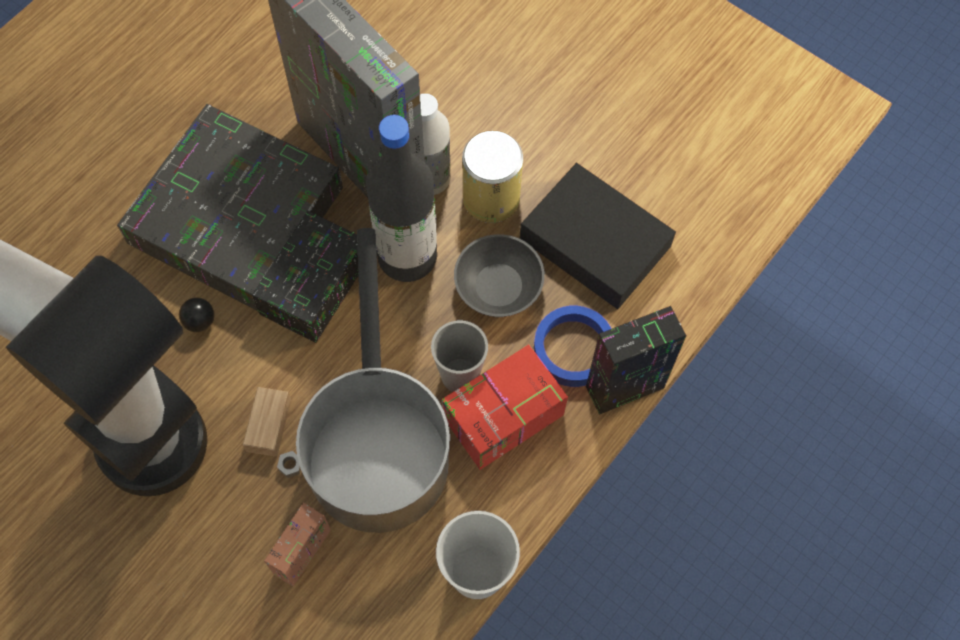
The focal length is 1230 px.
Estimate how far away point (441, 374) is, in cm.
144.3
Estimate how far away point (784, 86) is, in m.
1.666
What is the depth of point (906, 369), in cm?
241.1
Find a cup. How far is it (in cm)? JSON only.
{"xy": [459, 353], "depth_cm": 149.0}
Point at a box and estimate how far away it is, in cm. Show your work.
Location: (504, 406)
Edges: (457, 436), (551, 375)
Apparent span = √((551 - 457)² + (436 - 375)²) = 112 px
Physical span ≈ 12.9 cm
Depth = focal length × physical span / apparent span = 1230 × 12.9 / 112 = 141.7 cm
